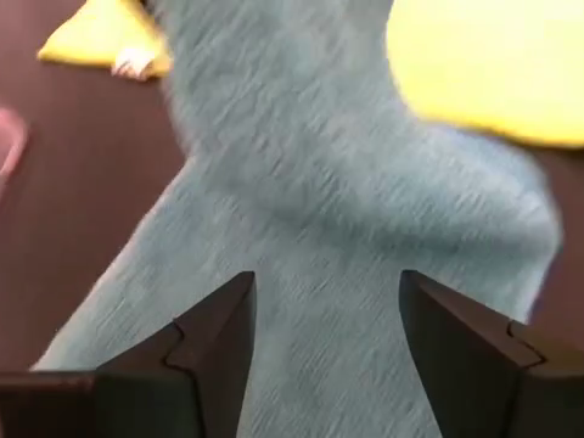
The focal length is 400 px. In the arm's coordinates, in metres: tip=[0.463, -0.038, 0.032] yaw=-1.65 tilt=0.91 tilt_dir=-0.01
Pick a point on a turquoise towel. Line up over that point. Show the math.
Turquoise towel: pixel (451, 217)
Spot straight below the gripper: (332, 325)
Error right in the image ≈ 0.044 m
Error up in the image ≈ 0.032 m
Image right, in the arm's axes = (cos(yaw), sin(yaw)) = (cos(-1.65), sin(-1.65)) = (-0.079, -0.997)
Image up, in the arm's axes = (-sin(yaw), cos(yaw)) = (0.997, -0.079)
Move = error right * image right + error up * image up = 0.044 * (-0.079, -0.997) + 0.032 * (0.997, -0.079) = (0.028, -0.046) m
New position = tip + move = (0.463, -0.038) + (0.028, -0.046) = (0.491, -0.084) m
Length of the move = sqrt(0.028^2 + (-0.046)^2) = 0.054 m
Already lined up (within 0.02 m)? 0.054 >= 0.02, so no
